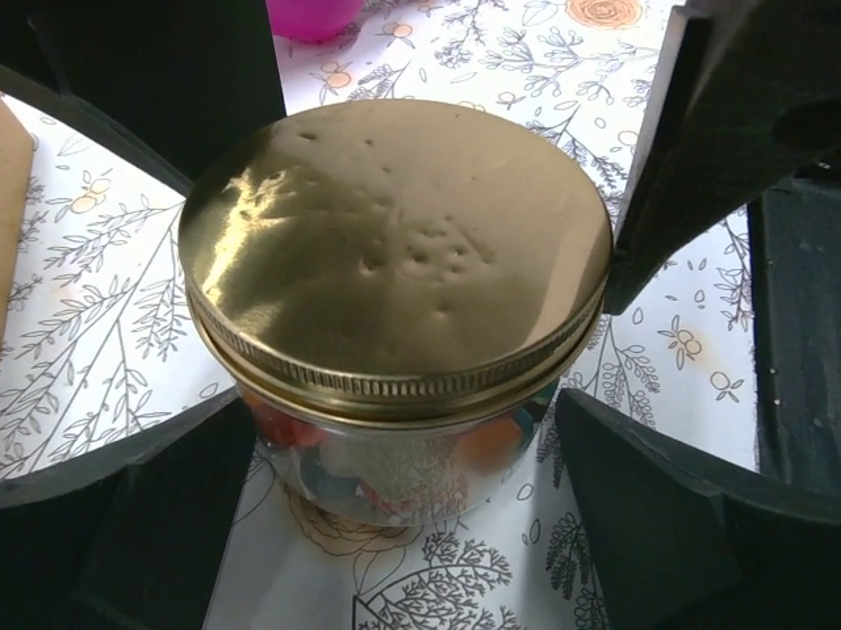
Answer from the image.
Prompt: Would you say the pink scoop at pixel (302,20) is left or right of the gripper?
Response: left

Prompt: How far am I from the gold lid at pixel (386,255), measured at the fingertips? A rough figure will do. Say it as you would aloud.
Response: seven centimetres

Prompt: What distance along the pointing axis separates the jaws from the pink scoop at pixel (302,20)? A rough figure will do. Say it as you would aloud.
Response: sixteen centimetres

